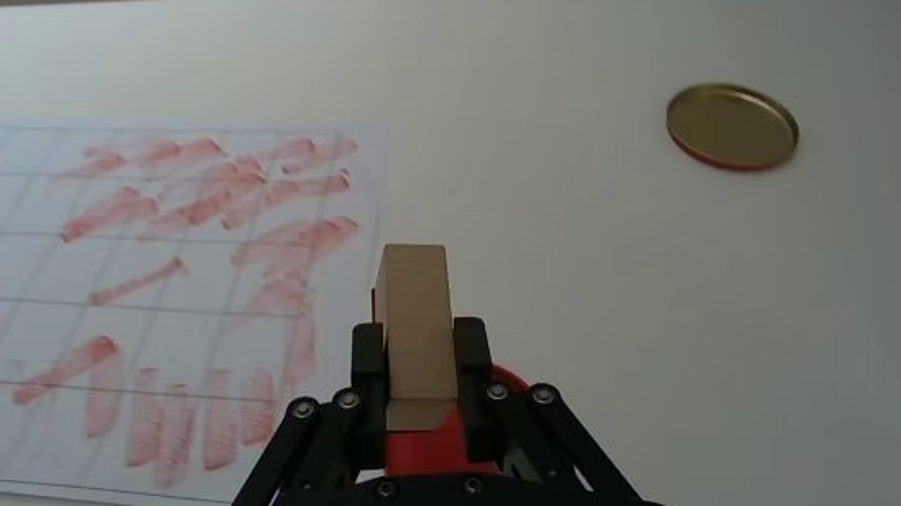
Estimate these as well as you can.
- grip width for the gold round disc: 7.0 centimeters
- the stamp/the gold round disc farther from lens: the gold round disc
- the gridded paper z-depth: 32.0 centimeters
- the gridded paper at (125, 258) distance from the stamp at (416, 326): 20.5 centimeters
